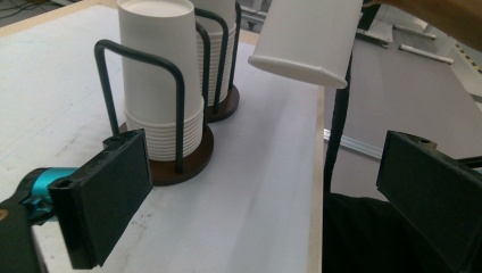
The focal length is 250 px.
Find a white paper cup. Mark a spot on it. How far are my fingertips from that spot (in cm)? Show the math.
Where the fingertips would meet: at (262, 152), depth ≈ 11.4 cm
White paper cup: at (305, 54), depth ≈ 14.9 cm
Ahead = object depth - fingertip depth = 14.9 - 11.4 = 3.5 cm
Right of the fingertips ≈ 2.9 cm
Down from the fingertips ≈ -5.7 cm
Straight-line distance = √(ahead² + right² + down²) = √(3.5² + 2.9² + (-5.7)²) = 7.3 cm
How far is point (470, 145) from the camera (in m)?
1.461
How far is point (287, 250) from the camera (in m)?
0.215
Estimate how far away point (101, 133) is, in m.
0.277
